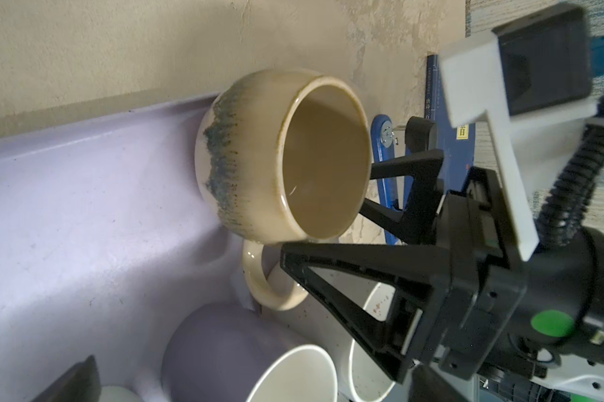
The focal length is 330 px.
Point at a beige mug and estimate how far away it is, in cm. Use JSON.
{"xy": [249, 146], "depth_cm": 15.7}
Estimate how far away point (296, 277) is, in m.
0.186
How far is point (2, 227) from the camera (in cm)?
15.7
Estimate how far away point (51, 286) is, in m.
0.173
